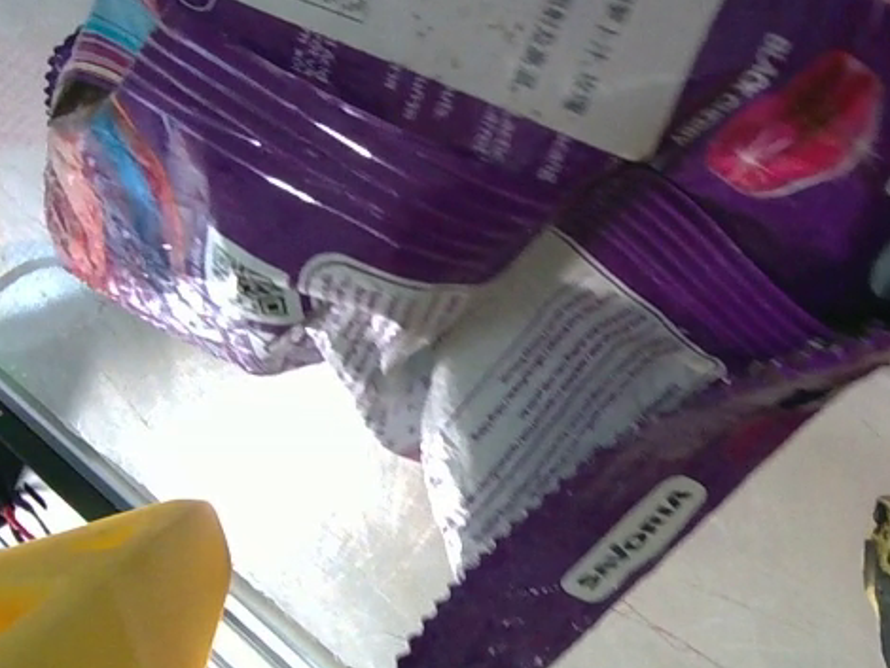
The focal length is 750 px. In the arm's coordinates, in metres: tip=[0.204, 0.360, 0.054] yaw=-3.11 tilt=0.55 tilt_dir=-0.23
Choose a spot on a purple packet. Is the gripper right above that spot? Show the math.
Purple packet: at (561, 84)
Going straight down, the gripper lands at: (544, 536)
Error right in the image ≈ 0.006 m
Error up in the image ≈ 0.057 m
Image right, in the arm's axes = (cos(yaw), sin(yaw)) = (cos(-3.11), sin(-3.11)) = (-1.000, -0.032)
Image up, in the arm's axes = (-sin(yaw), cos(yaw)) = (0.032, -1.000)
Move = error right × image right + error up × image up = 0.006 × (-1.000, -0.032) + 0.057 × (0.032, -1.000) = (-0.004, -0.057) m
Target = tip + move = (0.204, 0.360) + (-0.004, -0.057) = (0.200, 0.303) m
Length of the move = √((-0.004)² + (-0.057)²) = 0.057 m
Lined up (within 0.02 m)? 0.057 ≥ 0.02, so no
